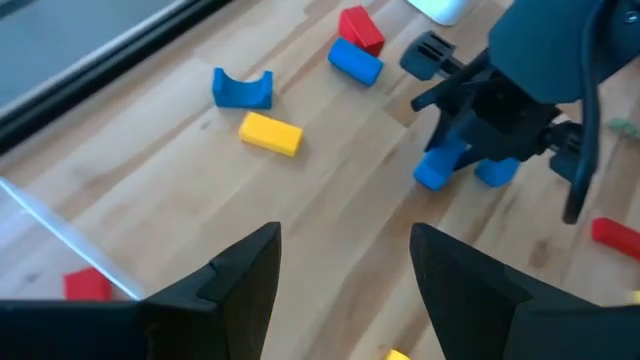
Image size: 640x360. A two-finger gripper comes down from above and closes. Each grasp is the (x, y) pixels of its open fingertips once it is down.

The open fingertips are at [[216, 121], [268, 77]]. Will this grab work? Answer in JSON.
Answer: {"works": false, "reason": "slips"}

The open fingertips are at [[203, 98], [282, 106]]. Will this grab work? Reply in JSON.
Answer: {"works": true}

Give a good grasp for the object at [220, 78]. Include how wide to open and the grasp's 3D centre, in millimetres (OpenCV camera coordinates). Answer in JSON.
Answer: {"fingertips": [[205, 86], [282, 103]], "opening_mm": 86, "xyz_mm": [-86, -97, 358]}

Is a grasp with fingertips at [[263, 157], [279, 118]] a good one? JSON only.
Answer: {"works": true}

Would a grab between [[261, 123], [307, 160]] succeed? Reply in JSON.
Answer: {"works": false, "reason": "finger_hits_object"}

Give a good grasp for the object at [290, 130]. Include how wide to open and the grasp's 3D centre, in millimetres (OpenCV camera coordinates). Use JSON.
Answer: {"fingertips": [[263, 157], [280, 118]], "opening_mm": 51, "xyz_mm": [-54, -49, 348]}

